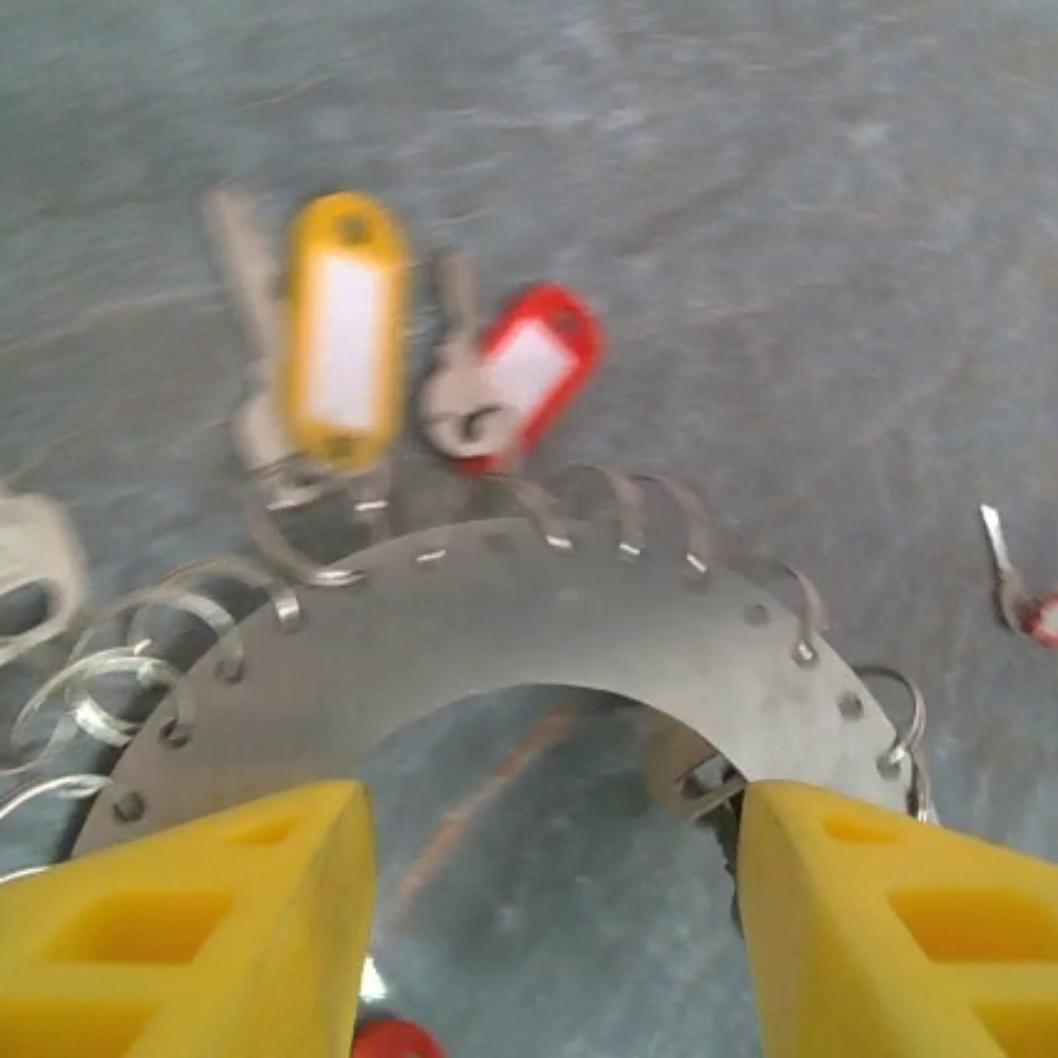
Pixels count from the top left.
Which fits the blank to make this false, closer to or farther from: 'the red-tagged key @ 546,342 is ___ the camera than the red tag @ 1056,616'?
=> farther from
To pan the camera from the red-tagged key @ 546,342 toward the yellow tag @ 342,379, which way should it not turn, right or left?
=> right
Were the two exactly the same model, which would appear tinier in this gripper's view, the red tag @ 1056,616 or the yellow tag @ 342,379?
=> the red tag
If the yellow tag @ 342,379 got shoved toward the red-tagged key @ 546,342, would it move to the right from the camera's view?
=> yes
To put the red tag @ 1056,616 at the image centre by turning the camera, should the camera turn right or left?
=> right
